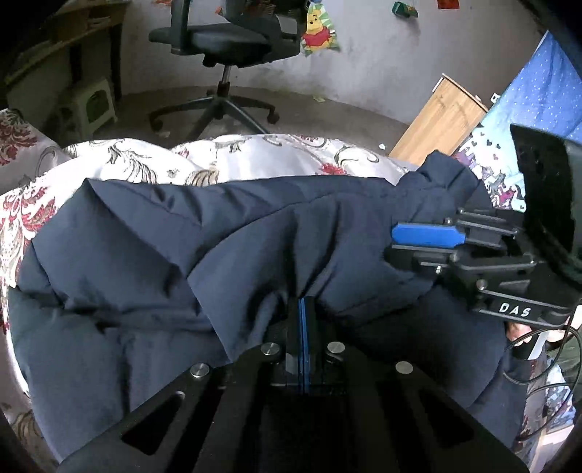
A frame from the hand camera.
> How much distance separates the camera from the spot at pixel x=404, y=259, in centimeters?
About 13.2 centimeters from the camera.
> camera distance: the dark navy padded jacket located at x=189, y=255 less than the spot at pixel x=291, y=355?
No
